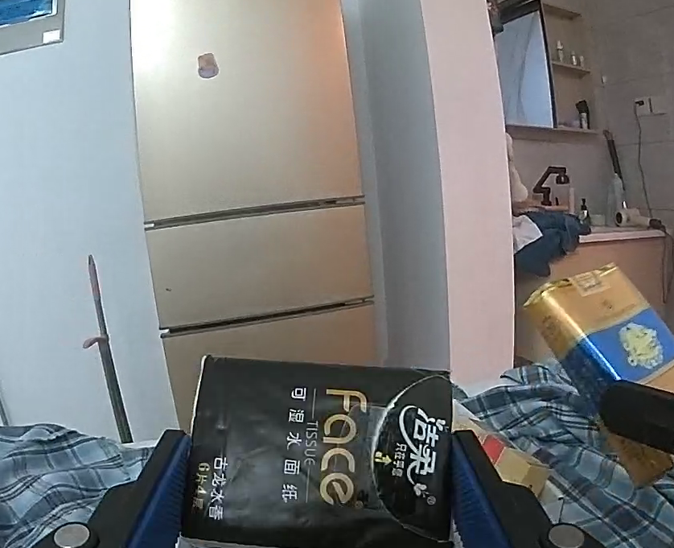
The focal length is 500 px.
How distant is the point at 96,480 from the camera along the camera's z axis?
1.269ft

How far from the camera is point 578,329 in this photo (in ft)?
0.54

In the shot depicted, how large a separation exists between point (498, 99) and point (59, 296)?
1524mm

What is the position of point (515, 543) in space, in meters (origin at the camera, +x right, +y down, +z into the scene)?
(0.029, 0.043, 0.068)

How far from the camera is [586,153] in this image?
2.00 m

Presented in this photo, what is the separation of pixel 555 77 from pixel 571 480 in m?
2.05

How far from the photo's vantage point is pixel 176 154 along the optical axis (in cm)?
105.5

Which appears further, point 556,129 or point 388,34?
point 556,129

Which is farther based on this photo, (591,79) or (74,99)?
(591,79)

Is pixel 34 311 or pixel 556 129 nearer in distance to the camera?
pixel 34 311

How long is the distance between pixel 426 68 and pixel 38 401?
165.4 centimetres

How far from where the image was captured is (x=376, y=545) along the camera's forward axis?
0.295 feet

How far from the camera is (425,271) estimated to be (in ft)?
4.94

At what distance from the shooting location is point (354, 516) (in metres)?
0.09

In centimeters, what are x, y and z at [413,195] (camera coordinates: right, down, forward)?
(23.6, -24.6, 151.8)

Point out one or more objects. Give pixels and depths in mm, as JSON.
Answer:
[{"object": "black tissue pack", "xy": [321, 459], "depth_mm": 102}, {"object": "cigarette pack", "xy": [610, 339], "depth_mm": 163}]

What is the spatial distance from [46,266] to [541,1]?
7.434 feet

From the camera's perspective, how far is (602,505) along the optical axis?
302 mm
